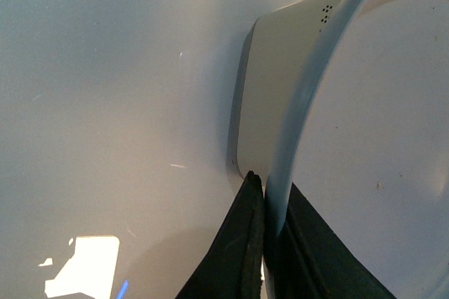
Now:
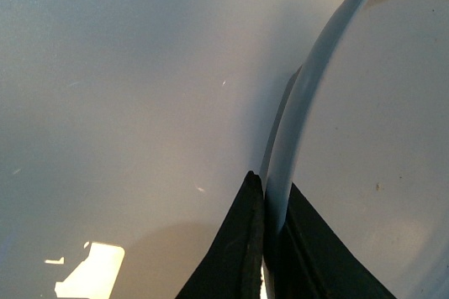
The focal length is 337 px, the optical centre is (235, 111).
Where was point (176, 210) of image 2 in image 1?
[128, 165]
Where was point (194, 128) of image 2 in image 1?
[132, 75]
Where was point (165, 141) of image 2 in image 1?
[100, 94]
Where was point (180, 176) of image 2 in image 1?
[126, 129]
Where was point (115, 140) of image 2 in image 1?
[40, 101]
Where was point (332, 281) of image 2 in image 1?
on the gripper
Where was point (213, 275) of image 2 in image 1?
on the gripper
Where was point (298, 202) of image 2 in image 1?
on the gripper
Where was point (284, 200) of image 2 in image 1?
on the gripper
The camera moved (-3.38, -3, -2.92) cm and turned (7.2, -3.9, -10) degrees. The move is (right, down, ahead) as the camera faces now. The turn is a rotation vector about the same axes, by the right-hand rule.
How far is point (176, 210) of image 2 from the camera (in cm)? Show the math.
Match in image 1: (128, 165)
Lens distortion: small
Corrected for the turn = (128, 165) rotated by (-7.2, 3.9, 10) degrees = (139, 190)
Shift in x = 139 - 176 = -37 px
Pixels from centre = 139 - 235 = -96 px
Depth = (focal length * move right - pixels from centre * move ahead) / shift = (337 * (-3.38) - (-96) * (-2.92)) / (-37) = (-1139.06 - 280.32) / (-37) = -1419.38 / (-37) = 38.4 cm
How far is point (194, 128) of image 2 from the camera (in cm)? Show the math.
Match in image 1: (132, 75)
Lens distortion: small
Corrected for the turn = (132, 75) rotated by (-7.2, 3.9, 10) degrees = (161, 103)
Shift in x = 161 - 194 = -33 px
Pixels from centre = 161 - 235 = -74 px
Depth = (focal length * move right - pixels from centre * move ahead) / shift = (337 * (-3.38) - (-74) * (-2.92)) / (-33) = (-1139.06 - 216.08) / (-33) = -1355.14 / (-33) = 41.1 cm
